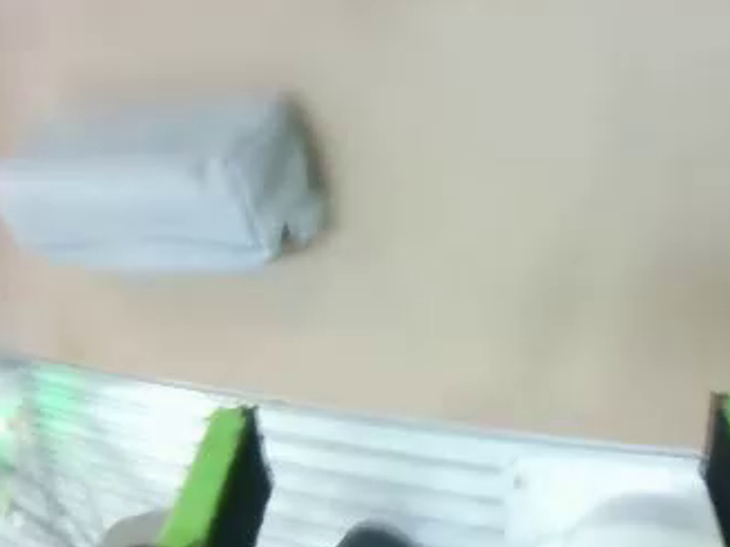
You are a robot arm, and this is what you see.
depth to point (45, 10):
540mm.
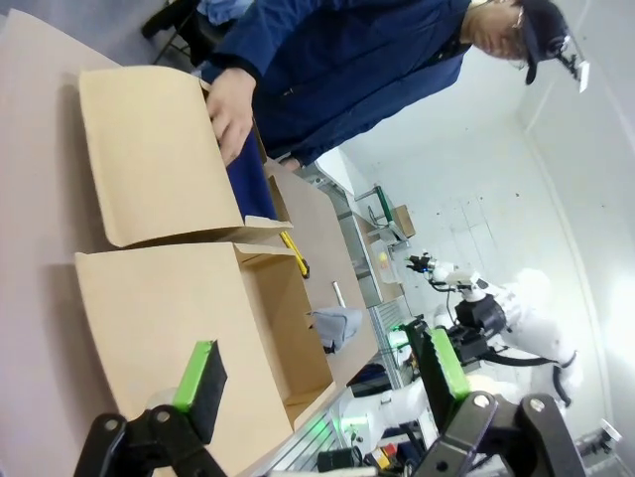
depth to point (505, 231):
3285mm.
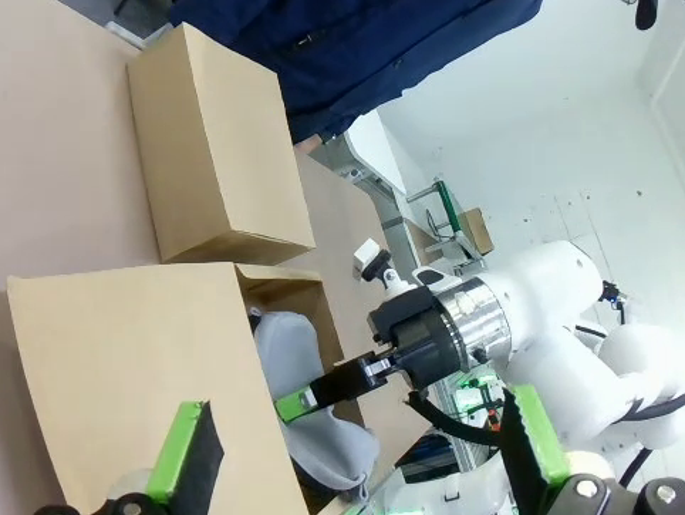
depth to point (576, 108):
3502mm.
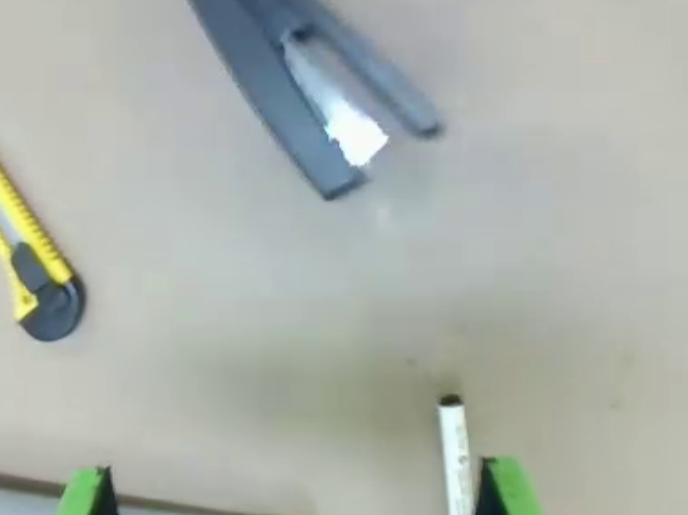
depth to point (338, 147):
248mm.
